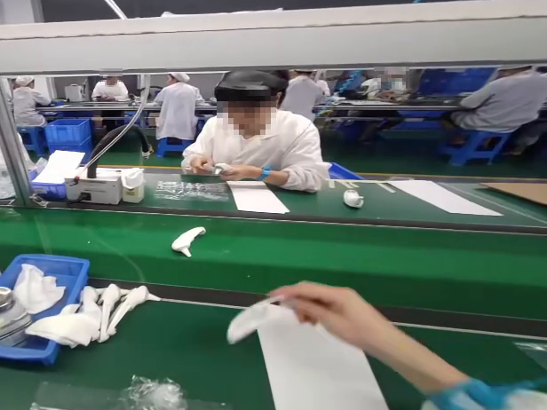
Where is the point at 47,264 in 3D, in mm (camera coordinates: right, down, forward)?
(-372, 149, 391)

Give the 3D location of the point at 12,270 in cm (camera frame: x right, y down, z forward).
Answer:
(-41.3, 15.9, 34.4)

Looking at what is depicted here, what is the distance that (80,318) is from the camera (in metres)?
0.312

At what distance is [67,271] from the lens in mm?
409

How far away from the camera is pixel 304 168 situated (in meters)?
1.054

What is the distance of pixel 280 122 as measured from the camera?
1037 mm

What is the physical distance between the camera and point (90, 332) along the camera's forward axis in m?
0.317

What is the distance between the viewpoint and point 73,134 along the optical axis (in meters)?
2.677

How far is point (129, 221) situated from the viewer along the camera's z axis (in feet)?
2.679

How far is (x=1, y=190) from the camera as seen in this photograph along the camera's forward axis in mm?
634

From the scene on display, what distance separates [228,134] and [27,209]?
2.596 feet

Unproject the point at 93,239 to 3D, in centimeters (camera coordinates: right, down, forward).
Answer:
(-54.5, 16.0, 79.7)

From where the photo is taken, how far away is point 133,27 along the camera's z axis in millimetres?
242
